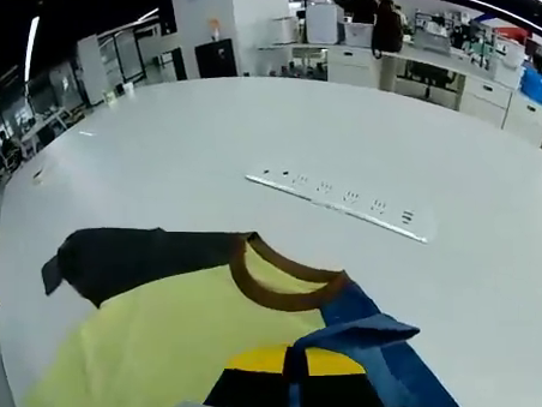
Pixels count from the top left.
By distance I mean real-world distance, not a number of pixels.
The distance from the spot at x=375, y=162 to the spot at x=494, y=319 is 312 mm.
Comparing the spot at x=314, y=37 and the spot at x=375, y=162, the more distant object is the spot at x=314, y=37.
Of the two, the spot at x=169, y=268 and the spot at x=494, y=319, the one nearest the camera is the spot at x=494, y=319.
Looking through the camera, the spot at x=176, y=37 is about 2595 mm away.
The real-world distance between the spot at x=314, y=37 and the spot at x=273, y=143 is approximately 2023 mm.
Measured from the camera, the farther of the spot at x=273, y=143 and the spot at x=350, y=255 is the spot at x=273, y=143.
